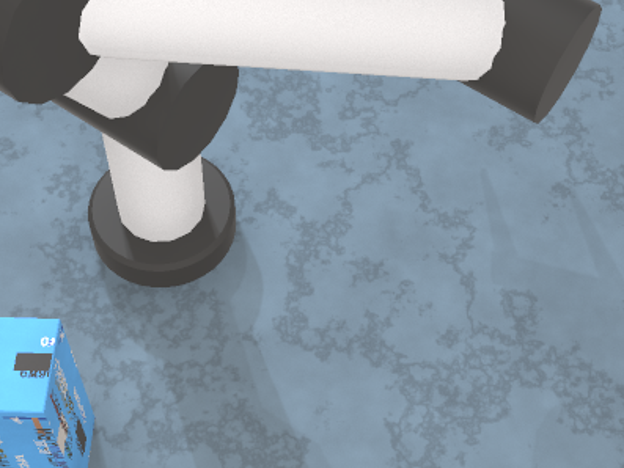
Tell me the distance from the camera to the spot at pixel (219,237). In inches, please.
roughly 34.7 inches
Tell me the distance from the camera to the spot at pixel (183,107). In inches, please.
roughly 28.2 inches
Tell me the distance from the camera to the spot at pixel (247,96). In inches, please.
roughly 39.3 inches
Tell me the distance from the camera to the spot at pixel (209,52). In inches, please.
roughly 24.1 inches
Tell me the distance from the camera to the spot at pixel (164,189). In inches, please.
roughly 32.0 inches
